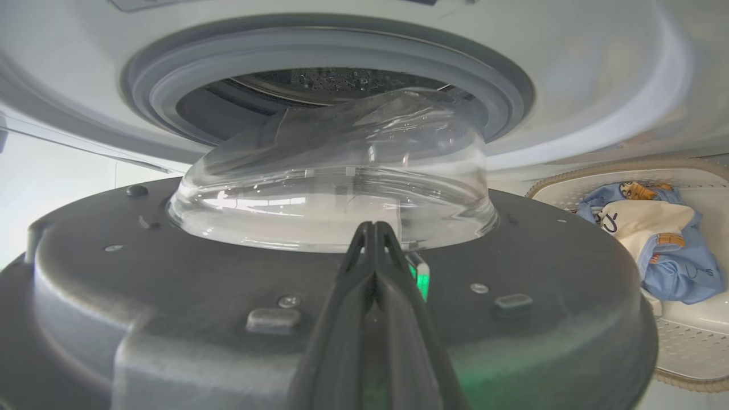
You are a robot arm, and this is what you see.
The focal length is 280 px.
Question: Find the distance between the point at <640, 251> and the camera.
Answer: 11.9 inches

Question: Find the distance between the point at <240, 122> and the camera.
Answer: 12.4 inches

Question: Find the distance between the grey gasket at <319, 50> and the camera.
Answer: 5.2 inches

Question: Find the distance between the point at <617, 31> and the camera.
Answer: 3.9 inches

